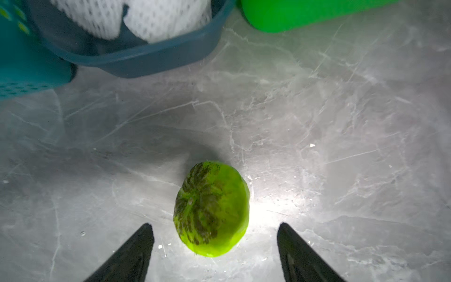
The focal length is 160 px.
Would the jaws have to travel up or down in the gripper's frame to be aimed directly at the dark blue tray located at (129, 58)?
up

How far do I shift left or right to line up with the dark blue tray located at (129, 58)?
left 6.8 centimeters

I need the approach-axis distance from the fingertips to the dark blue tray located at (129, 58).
roughly 7.3 centimeters

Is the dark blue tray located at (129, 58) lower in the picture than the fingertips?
no

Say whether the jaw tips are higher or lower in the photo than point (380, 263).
higher

